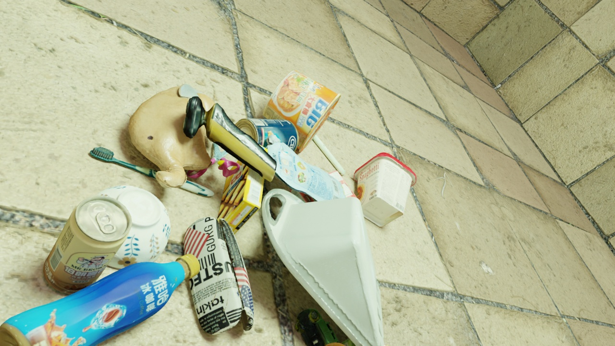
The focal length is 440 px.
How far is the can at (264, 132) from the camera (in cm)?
83.7
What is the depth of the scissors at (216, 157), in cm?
73.9
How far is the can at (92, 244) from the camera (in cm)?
47.1
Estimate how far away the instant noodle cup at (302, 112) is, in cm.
93.1
